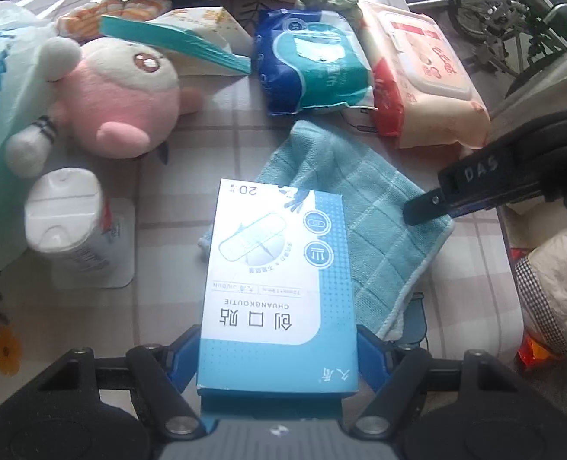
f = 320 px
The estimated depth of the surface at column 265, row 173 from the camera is 22.7 centimetres.
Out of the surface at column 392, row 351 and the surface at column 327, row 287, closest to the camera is the surface at column 392, row 351.
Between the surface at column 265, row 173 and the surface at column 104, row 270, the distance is 12.9 centimetres.
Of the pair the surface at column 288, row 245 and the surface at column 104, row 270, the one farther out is the surface at column 104, row 270.
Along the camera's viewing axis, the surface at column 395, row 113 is 23.8 centimetres out.
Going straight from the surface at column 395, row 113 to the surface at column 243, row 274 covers 18.8 centimetres.
